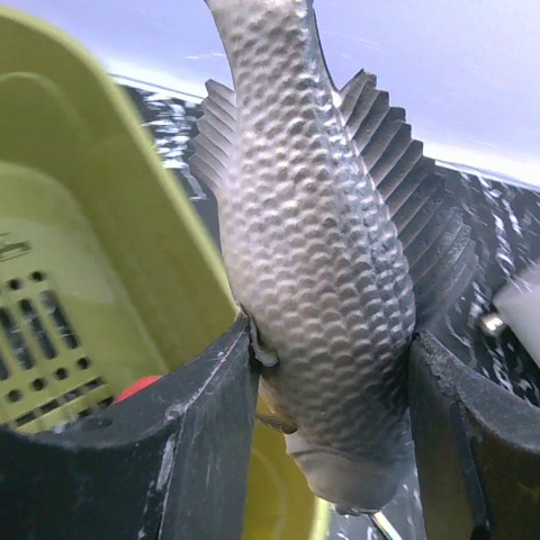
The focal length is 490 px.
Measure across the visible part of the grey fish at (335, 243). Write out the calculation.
Physical span ≈ 6.5 cm
Edges: (227, 274), (457, 210)
Span in pixels = √((457 - 227)² + (274 - 210)²) = 239 px
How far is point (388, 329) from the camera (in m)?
0.126
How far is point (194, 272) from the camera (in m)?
0.299
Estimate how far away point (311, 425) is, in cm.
13.9
